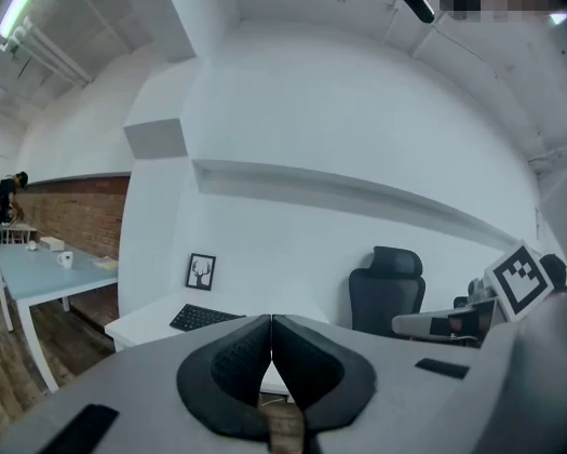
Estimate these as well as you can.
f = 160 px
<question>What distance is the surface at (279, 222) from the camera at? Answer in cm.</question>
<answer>93.8 centimeters from the camera.</answer>
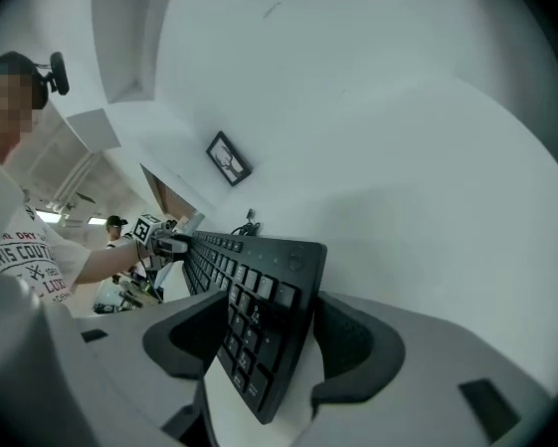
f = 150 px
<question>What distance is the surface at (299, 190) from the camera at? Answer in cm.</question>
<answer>22.6 centimeters from the camera.</answer>
